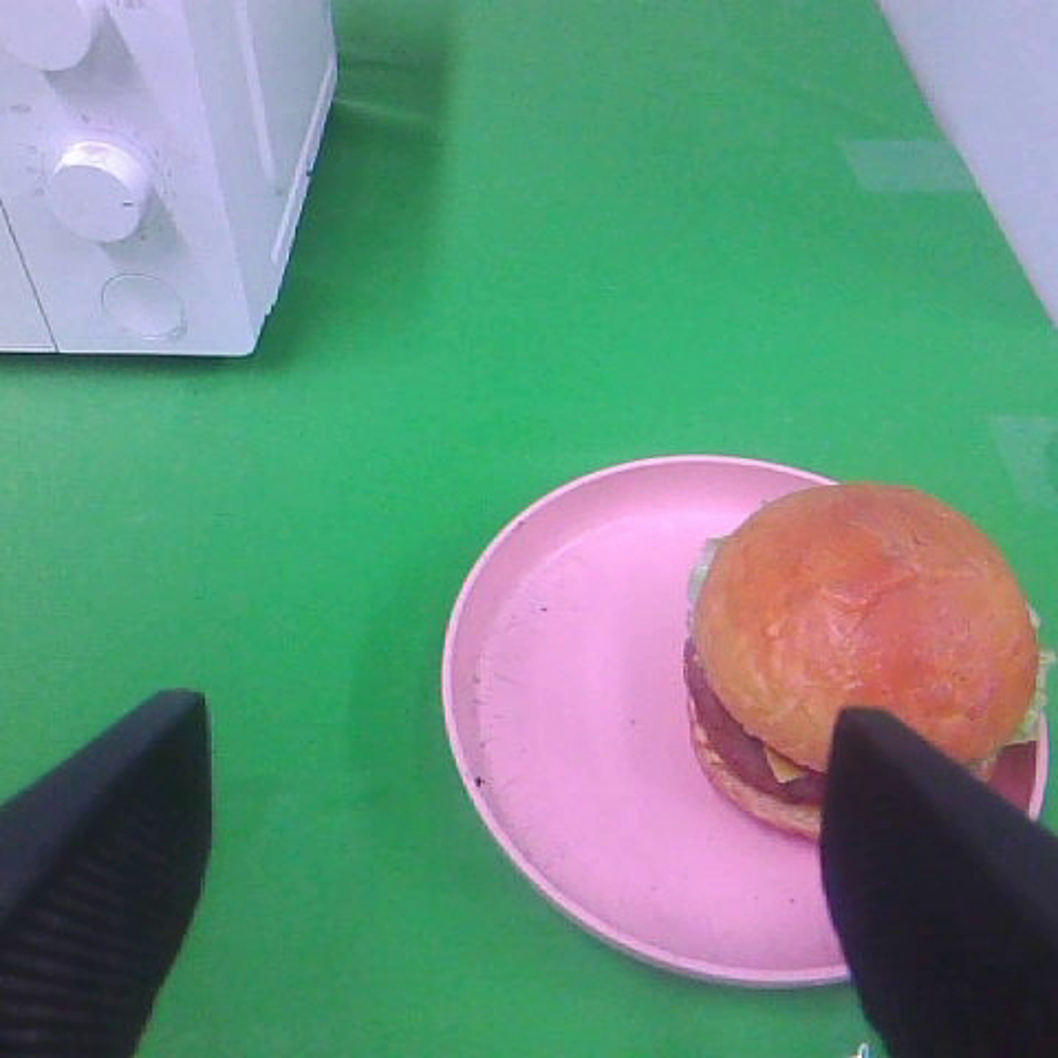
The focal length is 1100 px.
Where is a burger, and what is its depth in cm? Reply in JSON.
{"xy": [862, 642], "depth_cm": 31.6}
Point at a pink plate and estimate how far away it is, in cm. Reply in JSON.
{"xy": [574, 704], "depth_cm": 40.7}
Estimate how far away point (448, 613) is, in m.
0.438
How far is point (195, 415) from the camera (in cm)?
51.5
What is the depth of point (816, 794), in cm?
34.8
